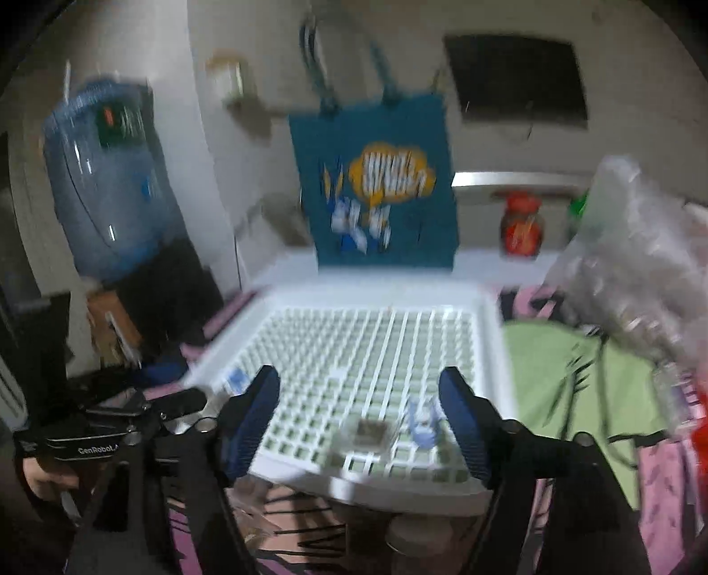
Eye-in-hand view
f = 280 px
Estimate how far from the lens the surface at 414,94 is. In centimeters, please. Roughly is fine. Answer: Close to 33 centimeters.
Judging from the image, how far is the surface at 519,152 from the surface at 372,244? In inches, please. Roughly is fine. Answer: About 51 inches apart.
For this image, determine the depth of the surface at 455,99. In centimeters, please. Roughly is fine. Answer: Looks like 115 centimeters.
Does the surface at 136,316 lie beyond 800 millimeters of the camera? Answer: Nope.
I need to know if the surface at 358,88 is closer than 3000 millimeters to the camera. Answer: Yep.
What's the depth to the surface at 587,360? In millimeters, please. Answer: Approximately 199 millimeters.
